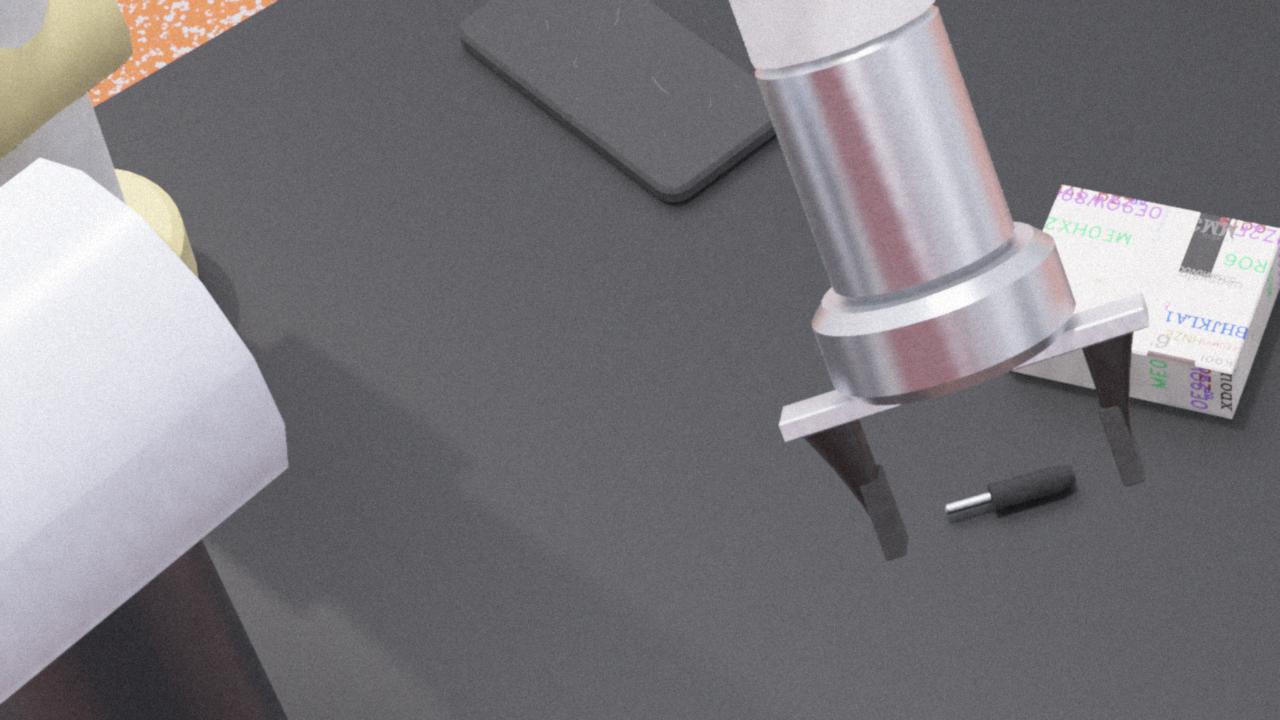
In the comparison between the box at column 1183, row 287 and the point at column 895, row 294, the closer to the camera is the point at column 895, row 294.
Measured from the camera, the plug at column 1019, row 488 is 1.4 m away.
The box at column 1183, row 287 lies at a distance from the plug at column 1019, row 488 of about 0.1 m.
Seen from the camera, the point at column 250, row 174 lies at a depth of 1.6 m.
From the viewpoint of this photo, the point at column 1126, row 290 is 1.5 m away.
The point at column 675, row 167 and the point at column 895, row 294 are 0.5 m apart.
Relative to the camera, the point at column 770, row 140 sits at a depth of 1.6 m.
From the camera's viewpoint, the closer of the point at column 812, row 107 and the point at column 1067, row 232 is the point at column 812, row 107.
